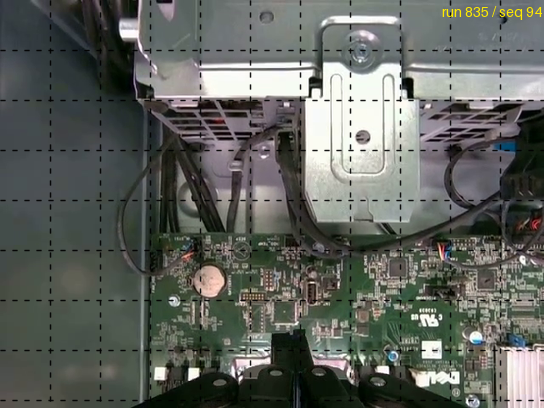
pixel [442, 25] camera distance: 14 centimeters
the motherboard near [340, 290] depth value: 22 centimeters
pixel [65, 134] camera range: 14 centimeters
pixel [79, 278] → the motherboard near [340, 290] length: 15 centimeters
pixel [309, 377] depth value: 10 centimeters
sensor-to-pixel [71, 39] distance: 14 centimeters
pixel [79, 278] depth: 15 centimeters
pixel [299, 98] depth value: 14 centimeters
